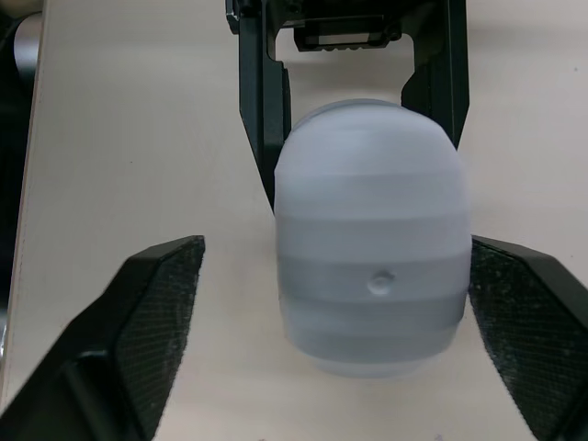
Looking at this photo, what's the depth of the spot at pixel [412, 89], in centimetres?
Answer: 12.8 centimetres
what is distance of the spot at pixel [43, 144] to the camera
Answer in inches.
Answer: 7.2 inches
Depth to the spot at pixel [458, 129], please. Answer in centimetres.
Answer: 11.3 centimetres
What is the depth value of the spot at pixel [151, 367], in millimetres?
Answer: 67 millimetres
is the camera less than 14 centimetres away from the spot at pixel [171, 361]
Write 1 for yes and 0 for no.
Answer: 1
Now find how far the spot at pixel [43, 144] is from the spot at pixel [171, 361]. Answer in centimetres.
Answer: 16.3 centimetres
